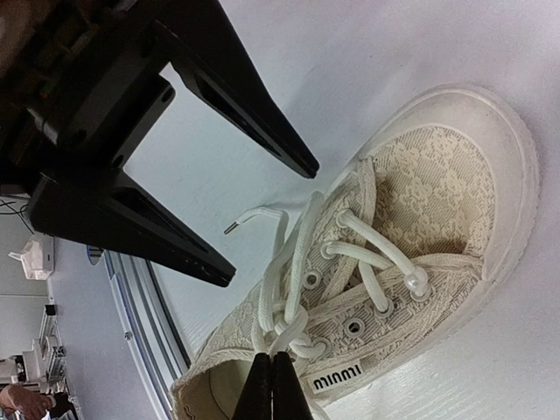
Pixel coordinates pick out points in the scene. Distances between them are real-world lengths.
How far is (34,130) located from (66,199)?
0.030 metres

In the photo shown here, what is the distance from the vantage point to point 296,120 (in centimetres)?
21.9

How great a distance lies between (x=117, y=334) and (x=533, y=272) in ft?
1.452

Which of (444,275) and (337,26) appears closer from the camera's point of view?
(444,275)

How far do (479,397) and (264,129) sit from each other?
0.176 m

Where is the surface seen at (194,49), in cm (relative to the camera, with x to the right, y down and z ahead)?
(-2.5, -5.1, 8.4)

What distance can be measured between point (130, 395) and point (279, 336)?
13.81 inches

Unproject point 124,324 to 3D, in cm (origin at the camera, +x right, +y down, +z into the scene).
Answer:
(-18.5, 14.1, 32.6)

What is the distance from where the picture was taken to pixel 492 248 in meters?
0.093

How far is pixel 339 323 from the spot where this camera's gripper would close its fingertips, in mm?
35

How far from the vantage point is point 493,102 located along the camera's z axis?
0.311ft

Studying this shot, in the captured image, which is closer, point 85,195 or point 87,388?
point 85,195

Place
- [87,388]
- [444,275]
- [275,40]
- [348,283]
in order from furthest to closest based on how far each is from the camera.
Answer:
[87,388]
[275,40]
[348,283]
[444,275]

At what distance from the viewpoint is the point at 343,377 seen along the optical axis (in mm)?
114

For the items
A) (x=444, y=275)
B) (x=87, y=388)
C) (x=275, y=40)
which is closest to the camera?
(x=444, y=275)

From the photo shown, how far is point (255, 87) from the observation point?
0.095 meters

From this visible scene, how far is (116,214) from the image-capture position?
0.089m

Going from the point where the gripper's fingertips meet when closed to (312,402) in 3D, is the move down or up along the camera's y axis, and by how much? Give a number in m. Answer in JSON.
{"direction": "down", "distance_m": 0.040}

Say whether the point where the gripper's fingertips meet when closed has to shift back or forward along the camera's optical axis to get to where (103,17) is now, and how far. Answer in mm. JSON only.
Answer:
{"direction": "back", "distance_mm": 21}

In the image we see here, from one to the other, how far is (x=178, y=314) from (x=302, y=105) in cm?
22.9

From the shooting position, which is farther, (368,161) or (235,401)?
(235,401)

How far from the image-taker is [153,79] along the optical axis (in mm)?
118

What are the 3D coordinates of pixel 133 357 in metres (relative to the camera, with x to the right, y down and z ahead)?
(-0.168, 0.176, 0.306)

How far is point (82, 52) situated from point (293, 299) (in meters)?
0.119

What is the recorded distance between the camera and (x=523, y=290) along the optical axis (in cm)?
11.4

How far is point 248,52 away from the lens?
26.5cm

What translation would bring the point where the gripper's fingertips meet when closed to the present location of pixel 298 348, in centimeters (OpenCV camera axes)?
(0.8, 0.6, 2.2)
